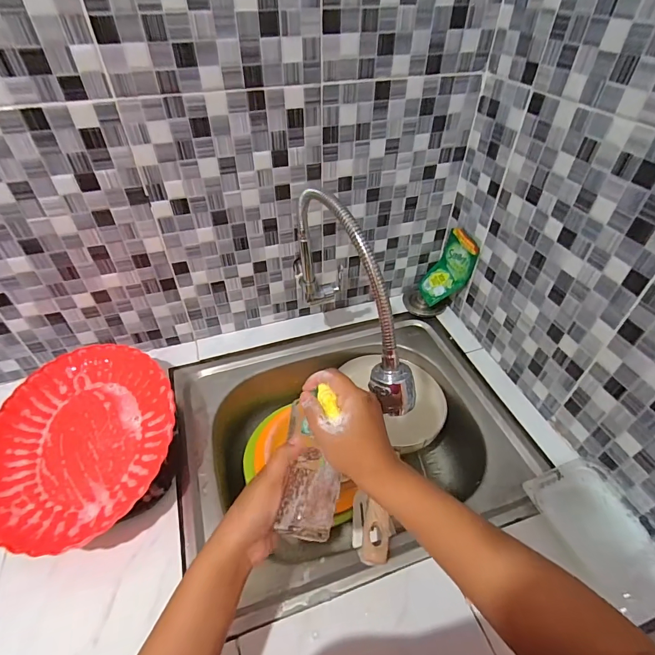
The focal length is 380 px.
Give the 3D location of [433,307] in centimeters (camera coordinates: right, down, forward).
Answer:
(21.6, -4.0, 77.2)

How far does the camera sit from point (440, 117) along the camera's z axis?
1.872ft

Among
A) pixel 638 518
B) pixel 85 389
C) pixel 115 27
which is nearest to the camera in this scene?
pixel 115 27

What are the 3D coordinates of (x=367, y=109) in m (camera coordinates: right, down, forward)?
(0.056, -0.305, 0.532)

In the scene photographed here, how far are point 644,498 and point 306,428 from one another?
429mm

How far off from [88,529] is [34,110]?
471 mm

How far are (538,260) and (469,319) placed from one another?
20.2cm

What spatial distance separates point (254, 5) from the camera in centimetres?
42.0

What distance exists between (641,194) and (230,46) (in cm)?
47.4

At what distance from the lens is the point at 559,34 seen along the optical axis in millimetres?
432

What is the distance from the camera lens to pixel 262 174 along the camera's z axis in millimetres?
543

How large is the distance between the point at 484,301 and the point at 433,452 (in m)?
0.287

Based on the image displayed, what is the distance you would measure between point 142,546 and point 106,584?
0.047 meters

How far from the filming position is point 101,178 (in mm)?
482

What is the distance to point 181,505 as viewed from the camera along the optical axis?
1.628 ft

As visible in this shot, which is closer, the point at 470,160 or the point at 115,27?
the point at 115,27

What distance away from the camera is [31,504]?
45.2cm

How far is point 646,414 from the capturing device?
43.2 cm

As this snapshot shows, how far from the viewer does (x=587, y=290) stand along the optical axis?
0.468 m

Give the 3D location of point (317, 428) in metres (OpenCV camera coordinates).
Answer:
(-0.009, 0.097, 0.364)

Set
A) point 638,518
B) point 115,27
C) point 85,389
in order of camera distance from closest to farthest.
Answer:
point 115,27 → point 638,518 → point 85,389

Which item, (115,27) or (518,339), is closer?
(115,27)

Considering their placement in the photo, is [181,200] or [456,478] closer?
[181,200]
